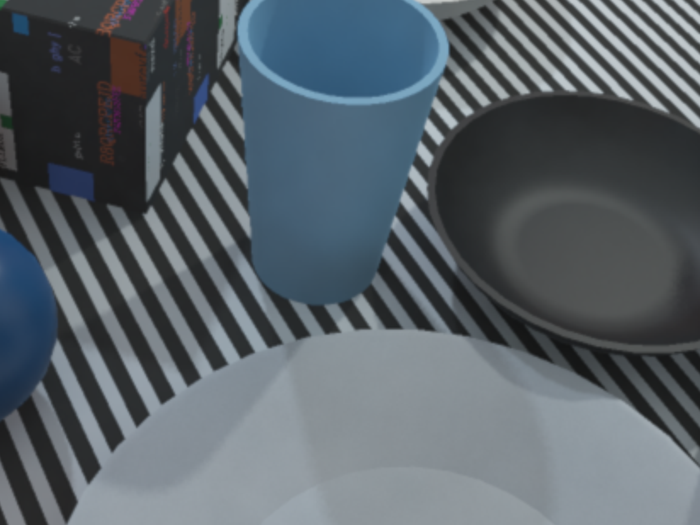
[request] Please estimate how far the box at pixel (114, 19) lies from the bowl at pixel (607, 221). No need to be exact.
[reply] About 0.20 m apart.
[request] Please estimate how far the cup at pixel (328, 145) lies from pixel (216, 136). No need to be exact.
[reply] About 0.13 m apart.
[request] Please estimate how far pixel (123, 102) lies from pixel (216, 254). No need to be exact.
[reply] About 0.07 m apart.
[request] Please estimate how far pixel (201, 73) lies from pixel (344, 218). No need to be exact.
[reply] About 0.12 m apart.
[request] Please estimate how far pixel (287, 359) lies from pixel (694, 395). No need to be exact.
[reply] About 0.14 m apart.
[request] Find the distance between pixel (216, 254) and the camera. No need to be exact.
[reply] 0.46 m from the camera.
[request] What depth would a depth sensor at the camera report for the box at pixel (114, 19)? No need to be exact.
[reply] Estimated at 0.42 m.
[request] How far does the cup at pixel (328, 145) lie from the point of view of this shot? No need to be exact.
[reply] Its depth is about 0.39 m.
